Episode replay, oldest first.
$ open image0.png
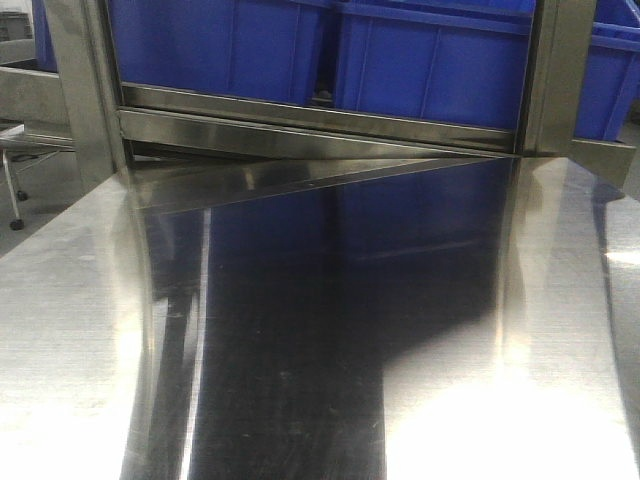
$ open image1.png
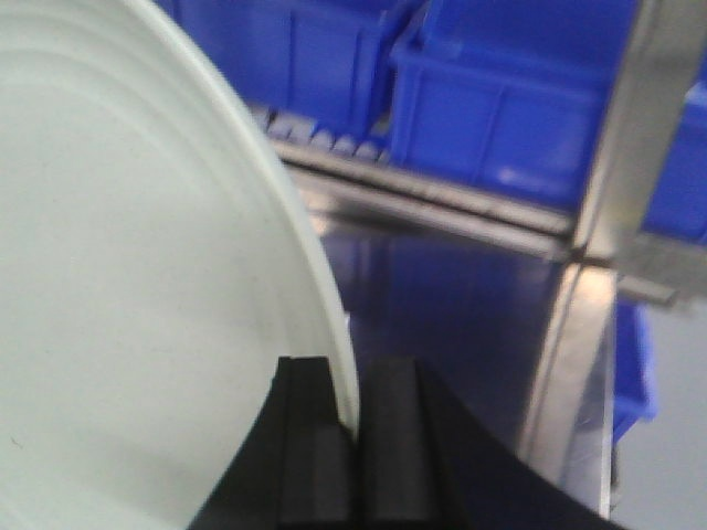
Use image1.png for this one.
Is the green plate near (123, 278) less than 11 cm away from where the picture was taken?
Nope.
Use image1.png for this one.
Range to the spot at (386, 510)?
About 7.7 cm.
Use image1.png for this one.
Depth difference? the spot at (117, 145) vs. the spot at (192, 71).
About 3.2 cm.
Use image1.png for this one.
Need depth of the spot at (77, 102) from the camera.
About 13.4 cm.
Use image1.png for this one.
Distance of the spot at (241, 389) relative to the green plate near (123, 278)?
About 4.3 cm.
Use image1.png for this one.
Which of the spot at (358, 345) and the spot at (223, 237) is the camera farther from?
The spot at (358, 345).
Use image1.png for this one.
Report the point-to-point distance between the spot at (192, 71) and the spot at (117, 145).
About 4.3 cm.
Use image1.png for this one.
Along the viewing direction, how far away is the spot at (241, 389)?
About 14.1 cm.
